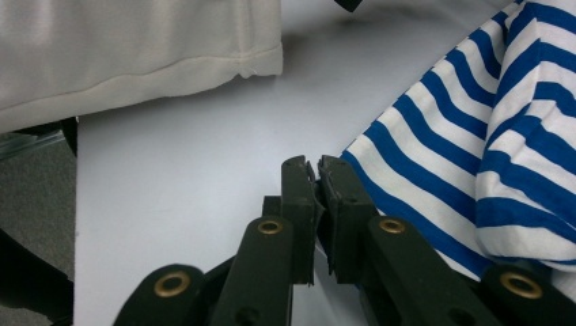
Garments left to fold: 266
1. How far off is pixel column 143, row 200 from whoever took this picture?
roughly 14.1 cm
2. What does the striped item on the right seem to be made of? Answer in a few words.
Soft woven or knit fabric
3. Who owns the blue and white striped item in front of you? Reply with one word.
Unknown
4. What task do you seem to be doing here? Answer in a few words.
Handling or folding cloth items
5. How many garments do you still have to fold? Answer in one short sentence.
I still have 266 garments to fold.
